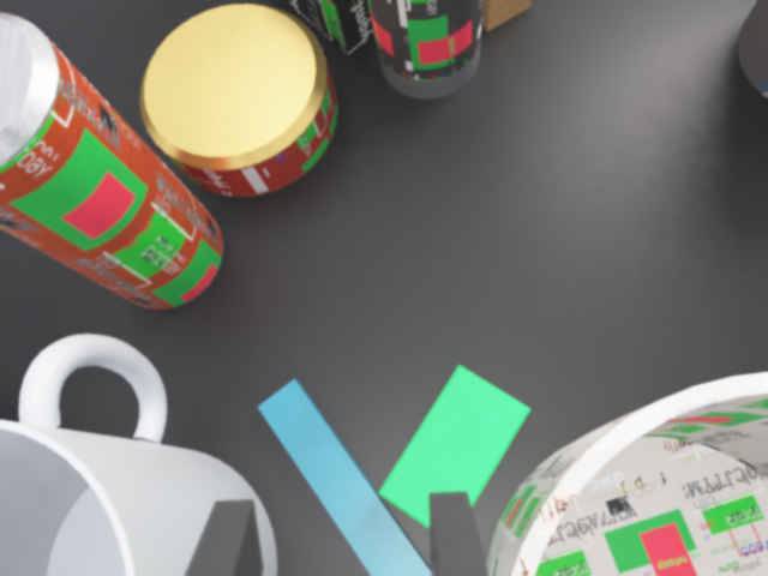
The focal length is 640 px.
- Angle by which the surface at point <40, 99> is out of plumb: 45 degrees
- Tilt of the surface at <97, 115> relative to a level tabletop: 90 degrees
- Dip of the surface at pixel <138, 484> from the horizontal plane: 90 degrees
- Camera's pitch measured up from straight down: 18 degrees
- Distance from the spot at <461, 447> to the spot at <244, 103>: 7 inches
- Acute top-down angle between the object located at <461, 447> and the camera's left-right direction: 56 degrees
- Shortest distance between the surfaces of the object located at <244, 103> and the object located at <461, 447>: 5 inches
